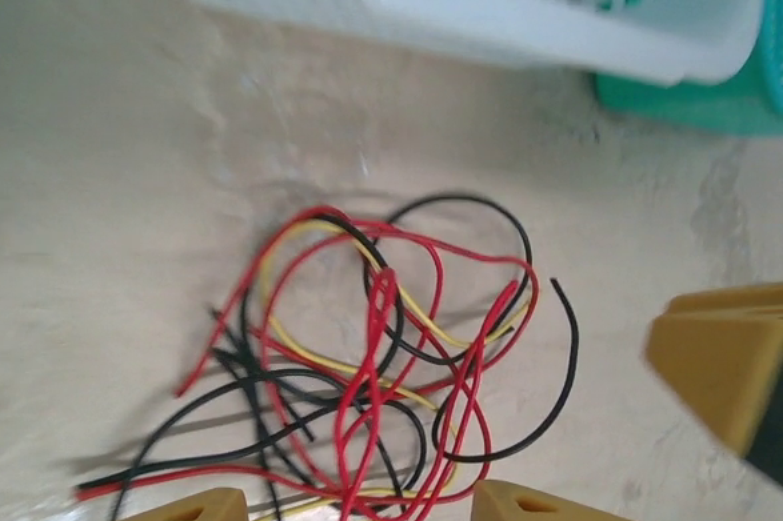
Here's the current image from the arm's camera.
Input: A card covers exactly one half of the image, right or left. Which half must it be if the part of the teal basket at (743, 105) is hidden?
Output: right
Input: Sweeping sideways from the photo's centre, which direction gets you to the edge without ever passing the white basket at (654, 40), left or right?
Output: left
